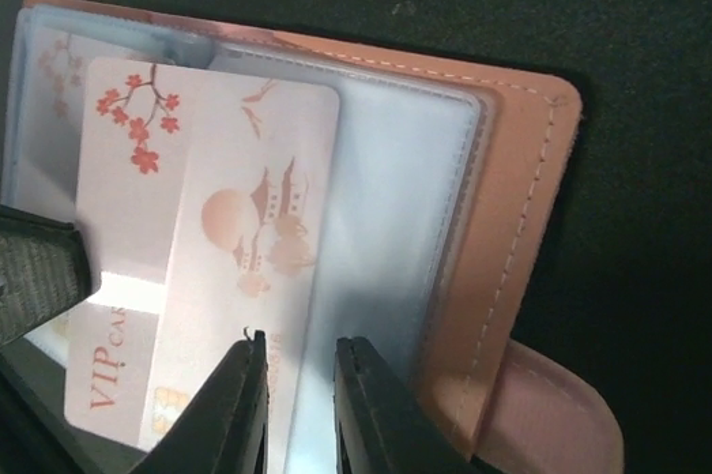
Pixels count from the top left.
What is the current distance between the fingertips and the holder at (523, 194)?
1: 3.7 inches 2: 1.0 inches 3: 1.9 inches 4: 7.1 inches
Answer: 3
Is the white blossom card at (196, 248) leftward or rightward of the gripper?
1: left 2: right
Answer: 1
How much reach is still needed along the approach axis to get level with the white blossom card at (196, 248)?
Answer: 0.7 inches
